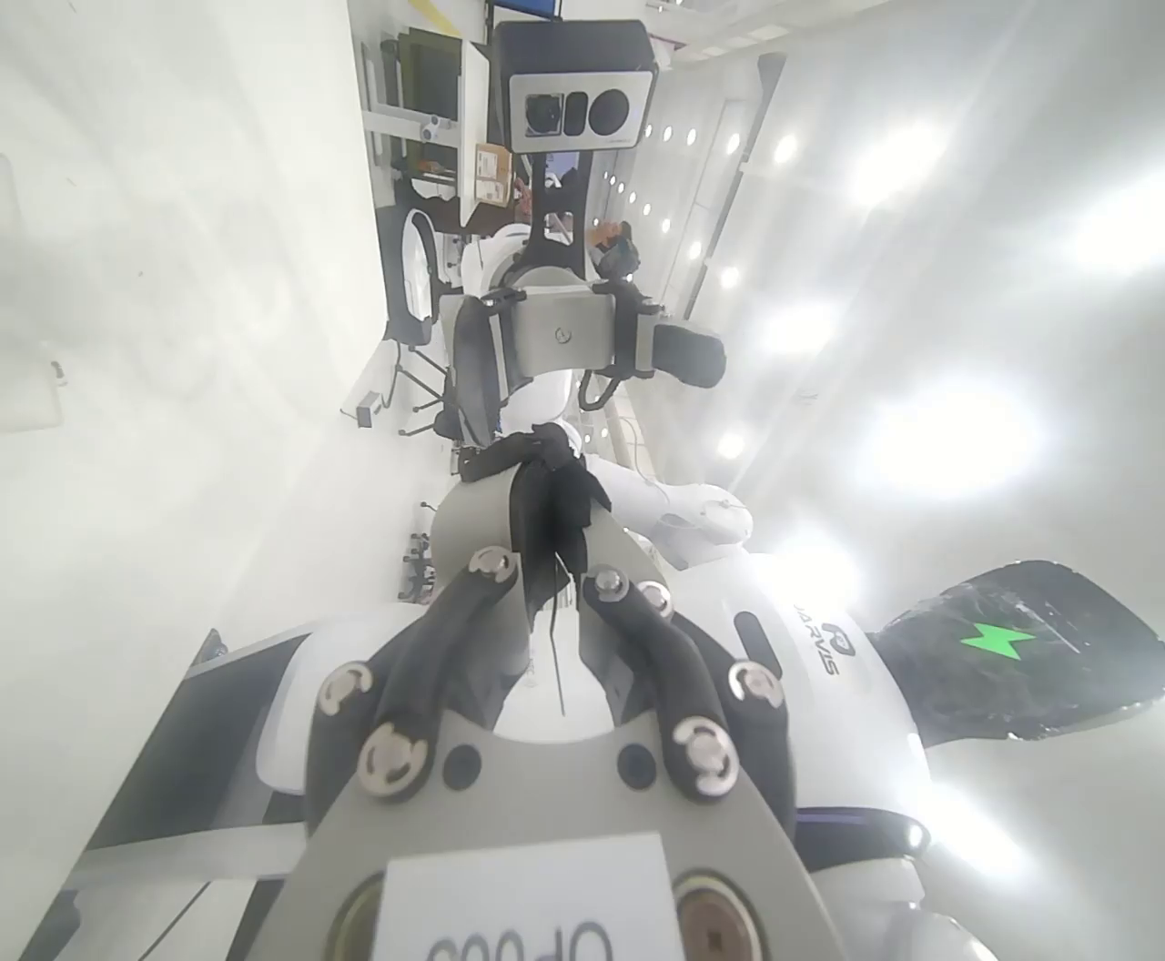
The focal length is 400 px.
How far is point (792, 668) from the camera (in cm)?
37.2
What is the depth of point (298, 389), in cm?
42.2
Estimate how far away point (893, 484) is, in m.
3.77
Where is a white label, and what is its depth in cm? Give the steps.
Location: (596, 899)
Edges: (382, 897), (672, 897)
Size in pixels = 672 − 382 = 290 px
Real size ≈ 3.2 cm
Distance = focal length × real size / size in pixels = 400 × 3.2 / 290 = 4.4 cm
